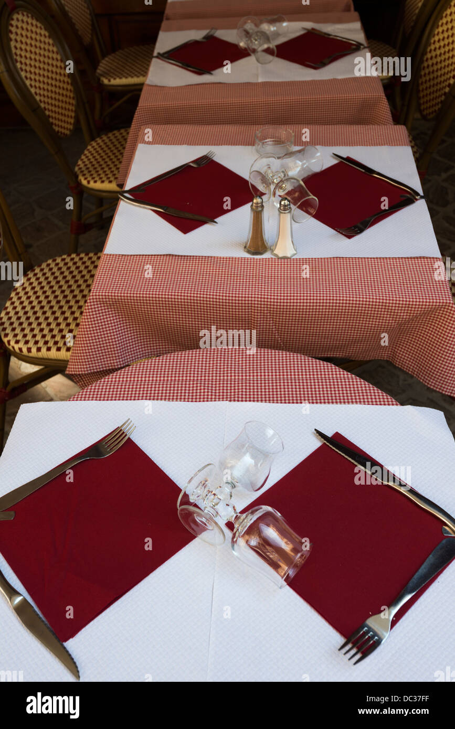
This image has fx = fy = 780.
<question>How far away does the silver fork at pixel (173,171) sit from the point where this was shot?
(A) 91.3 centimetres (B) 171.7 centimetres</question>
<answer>(B) 171.7 centimetres</answer>
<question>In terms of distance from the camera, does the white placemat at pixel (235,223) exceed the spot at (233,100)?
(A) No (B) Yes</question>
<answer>(A) No</answer>
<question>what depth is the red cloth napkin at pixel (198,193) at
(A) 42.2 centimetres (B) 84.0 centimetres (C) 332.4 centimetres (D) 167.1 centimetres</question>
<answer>(D) 167.1 centimetres</answer>
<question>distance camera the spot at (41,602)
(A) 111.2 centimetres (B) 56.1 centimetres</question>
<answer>(A) 111.2 centimetres</answer>
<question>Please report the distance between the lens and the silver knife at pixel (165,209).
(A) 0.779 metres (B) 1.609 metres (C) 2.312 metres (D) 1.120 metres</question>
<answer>(B) 1.609 metres</answer>
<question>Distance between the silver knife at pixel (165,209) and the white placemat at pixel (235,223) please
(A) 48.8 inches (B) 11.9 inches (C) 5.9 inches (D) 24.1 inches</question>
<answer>(C) 5.9 inches</answer>
